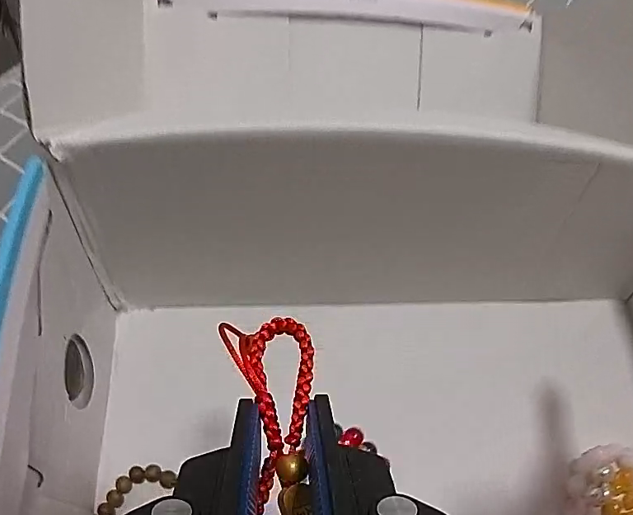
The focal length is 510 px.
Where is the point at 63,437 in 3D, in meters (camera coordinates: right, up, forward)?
(-0.100, -0.070, 0.174)

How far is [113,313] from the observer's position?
0.834ft

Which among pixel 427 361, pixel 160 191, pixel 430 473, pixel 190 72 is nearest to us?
pixel 160 191

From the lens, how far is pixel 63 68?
19.2cm

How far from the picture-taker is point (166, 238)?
219 mm

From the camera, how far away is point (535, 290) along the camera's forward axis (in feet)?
0.92

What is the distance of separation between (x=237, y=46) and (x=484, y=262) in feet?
0.83

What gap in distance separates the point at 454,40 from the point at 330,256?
260mm

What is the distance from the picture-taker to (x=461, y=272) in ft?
0.85

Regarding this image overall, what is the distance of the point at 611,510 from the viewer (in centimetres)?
20.7

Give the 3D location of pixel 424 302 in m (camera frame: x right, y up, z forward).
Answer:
(0.061, -0.025, 0.280)

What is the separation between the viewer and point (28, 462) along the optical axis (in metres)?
0.14

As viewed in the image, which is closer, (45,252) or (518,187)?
(45,252)

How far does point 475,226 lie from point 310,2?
0.24m

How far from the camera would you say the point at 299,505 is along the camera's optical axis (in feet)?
0.35

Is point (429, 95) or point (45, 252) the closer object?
point (45, 252)

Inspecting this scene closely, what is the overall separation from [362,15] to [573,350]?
0.29 m
